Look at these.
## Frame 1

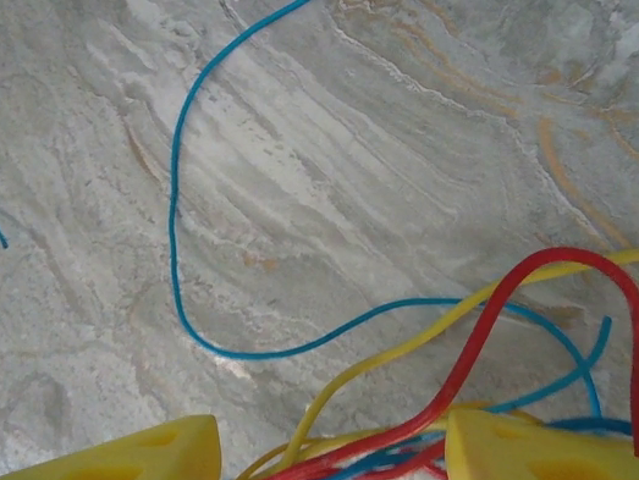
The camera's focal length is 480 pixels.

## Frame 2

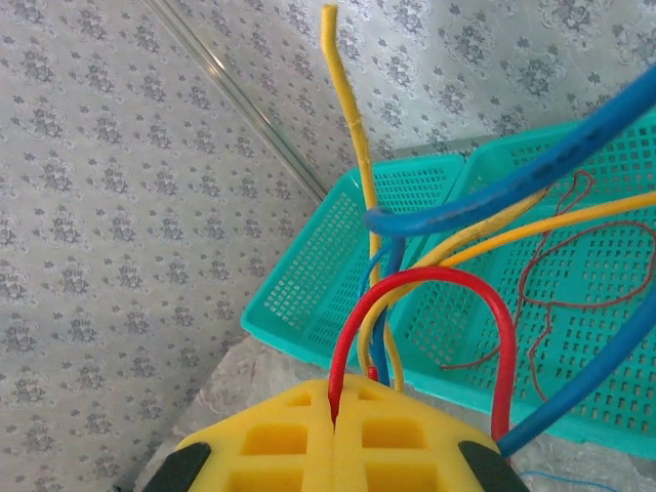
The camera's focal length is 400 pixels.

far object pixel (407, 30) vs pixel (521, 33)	pixel (407, 30)
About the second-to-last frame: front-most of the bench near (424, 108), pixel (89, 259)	the bench near (424, 108)
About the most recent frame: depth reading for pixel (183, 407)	31.7 in
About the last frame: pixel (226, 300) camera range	33.4 in
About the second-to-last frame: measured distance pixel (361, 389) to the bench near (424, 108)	3.2 in
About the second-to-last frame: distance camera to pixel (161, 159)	6.5 in
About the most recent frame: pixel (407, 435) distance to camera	2.8 in
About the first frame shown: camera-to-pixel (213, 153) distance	6.2 in
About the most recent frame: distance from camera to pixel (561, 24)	16.3 in
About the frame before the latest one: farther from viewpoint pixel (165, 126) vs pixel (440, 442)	pixel (165, 126)
